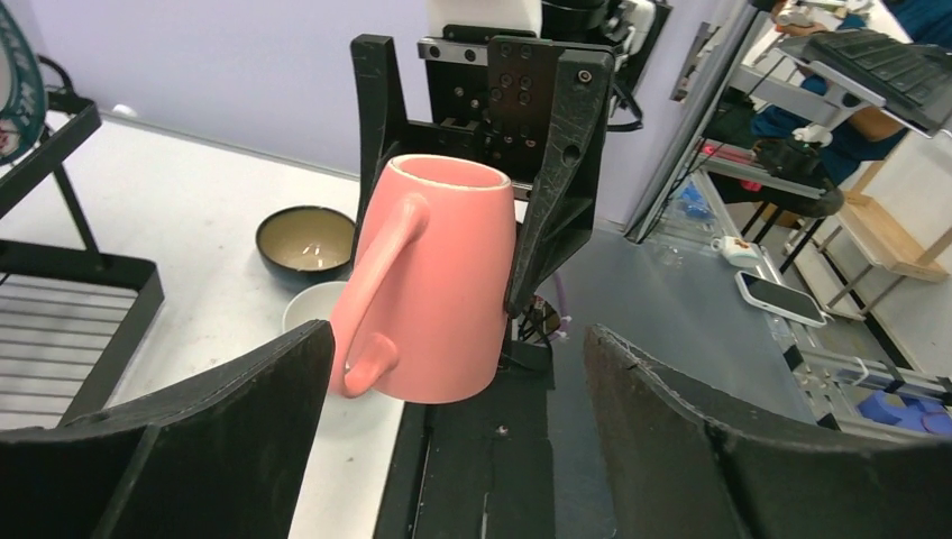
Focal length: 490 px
> Is it false that the dish rack at <81, 294> sits left of the photo's centre? Answer in JSON.
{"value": "no"}
> Moving sideways, through which edge could the dark bowl at <305, 235> leave the frame only after the longer trip: right or left? Answer in JSON.
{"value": "right"}
